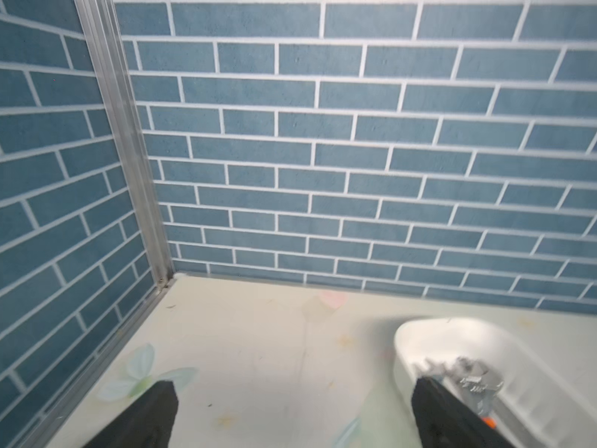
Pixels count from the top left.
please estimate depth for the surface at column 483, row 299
roughly 508 mm
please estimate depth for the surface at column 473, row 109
roughly 375 mm
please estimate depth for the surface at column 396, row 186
roughly 438 mm
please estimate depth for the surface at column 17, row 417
roughly 286 mm
